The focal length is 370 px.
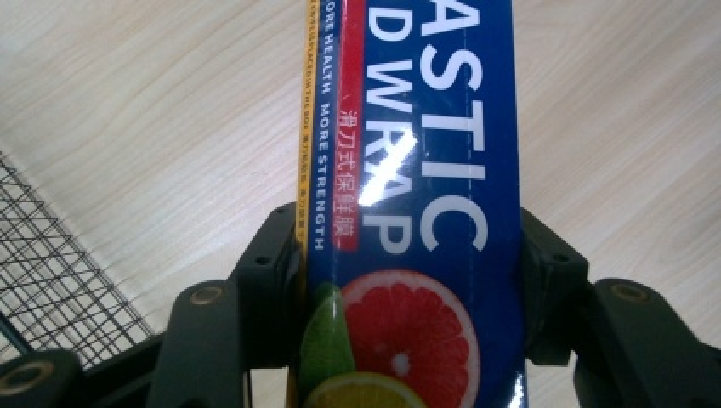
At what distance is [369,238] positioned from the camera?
7.8 cm

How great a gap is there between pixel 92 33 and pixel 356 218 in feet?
0.82

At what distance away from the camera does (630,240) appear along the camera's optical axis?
0.24 metres

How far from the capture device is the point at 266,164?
9.17 inches

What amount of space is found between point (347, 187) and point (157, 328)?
21.0 centimetres

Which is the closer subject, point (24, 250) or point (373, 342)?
point (373, 342)

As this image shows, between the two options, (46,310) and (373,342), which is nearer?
(373,342)

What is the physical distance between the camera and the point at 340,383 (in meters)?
0.07

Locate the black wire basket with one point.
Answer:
(53,274)

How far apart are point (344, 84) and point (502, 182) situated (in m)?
0.04

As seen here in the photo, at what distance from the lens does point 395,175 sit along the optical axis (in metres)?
0.08

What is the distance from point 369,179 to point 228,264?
178 millimetres

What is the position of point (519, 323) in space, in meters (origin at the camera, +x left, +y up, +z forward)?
(-0.033, -0.025, 0.076)

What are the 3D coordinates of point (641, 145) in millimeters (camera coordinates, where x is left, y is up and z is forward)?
(-188, 40, 245)

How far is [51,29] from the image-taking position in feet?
0.75

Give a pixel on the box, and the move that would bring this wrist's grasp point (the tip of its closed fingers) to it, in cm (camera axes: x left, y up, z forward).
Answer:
(417,170), offset (-0.3, 1.5, -3.2)

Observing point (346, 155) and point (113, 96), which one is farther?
point (113, 96)

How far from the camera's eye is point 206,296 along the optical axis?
0.07m

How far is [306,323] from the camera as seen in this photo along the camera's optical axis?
0.08 m
